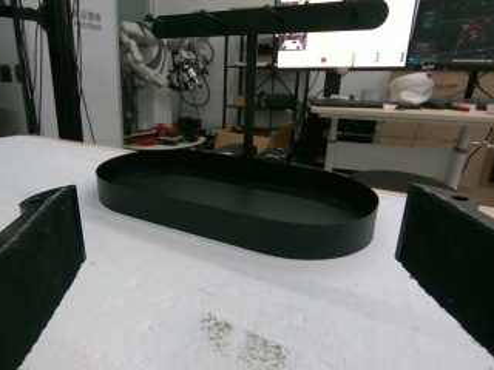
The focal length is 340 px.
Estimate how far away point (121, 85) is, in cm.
273.7
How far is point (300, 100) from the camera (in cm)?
326.9
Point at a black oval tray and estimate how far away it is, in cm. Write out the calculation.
Pixel: (286, 211)
Edges: (97, 180), (373, 225)
Span in pixels = √((373 − 97)² + (225 − 180)²) = 280 px
Real span ≈ 25.2 cm
Distance = focal length × real span ÷ span in pixels = 340 × 25.2 ÷ 280 = 30.6 cm
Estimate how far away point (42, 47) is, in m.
1.520
